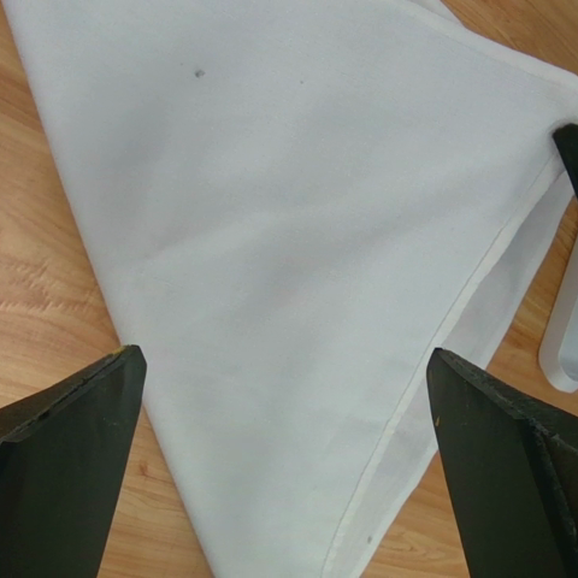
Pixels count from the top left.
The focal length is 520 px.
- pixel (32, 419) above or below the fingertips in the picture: below
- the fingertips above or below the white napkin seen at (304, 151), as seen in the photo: below
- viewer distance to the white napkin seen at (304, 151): 30 cm
